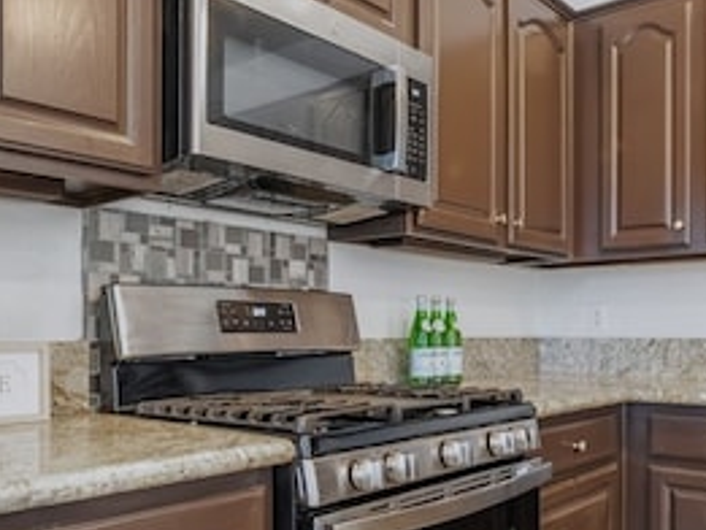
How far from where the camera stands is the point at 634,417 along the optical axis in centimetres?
238

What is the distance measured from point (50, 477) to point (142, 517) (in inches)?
6.2

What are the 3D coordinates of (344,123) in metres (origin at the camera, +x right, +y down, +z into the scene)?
(-0.02, -0.33, 1.89)

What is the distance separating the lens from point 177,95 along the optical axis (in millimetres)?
1570

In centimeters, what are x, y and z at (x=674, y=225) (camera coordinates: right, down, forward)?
(111, -13, 268)

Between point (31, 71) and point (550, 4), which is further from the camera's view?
point (550, 4)

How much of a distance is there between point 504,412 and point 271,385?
612 mm

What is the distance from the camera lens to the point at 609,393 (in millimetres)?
2342

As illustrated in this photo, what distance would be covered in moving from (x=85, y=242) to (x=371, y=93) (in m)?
0.77

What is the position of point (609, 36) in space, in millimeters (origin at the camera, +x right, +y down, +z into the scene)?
(924, -810, 2854)

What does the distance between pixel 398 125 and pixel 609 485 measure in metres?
1.26

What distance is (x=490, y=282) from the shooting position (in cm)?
302

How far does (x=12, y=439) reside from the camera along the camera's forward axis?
4.43 feet

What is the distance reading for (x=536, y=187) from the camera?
2666mm

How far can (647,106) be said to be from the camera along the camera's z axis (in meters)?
2.77

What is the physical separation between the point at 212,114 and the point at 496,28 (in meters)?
1.25

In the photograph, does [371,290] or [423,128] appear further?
[371,290]

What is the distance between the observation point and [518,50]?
2582mm

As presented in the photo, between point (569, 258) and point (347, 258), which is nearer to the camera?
point (347, 258)

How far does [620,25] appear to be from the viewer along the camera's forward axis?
2834 millimetres

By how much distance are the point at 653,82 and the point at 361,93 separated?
1.33m

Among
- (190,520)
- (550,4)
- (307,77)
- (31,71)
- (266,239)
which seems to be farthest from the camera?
(550,4)

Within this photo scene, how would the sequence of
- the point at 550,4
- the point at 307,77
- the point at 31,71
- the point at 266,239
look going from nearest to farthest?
the point at 31,71
the point at 307,77
the point at 266,239
the point at 550,4
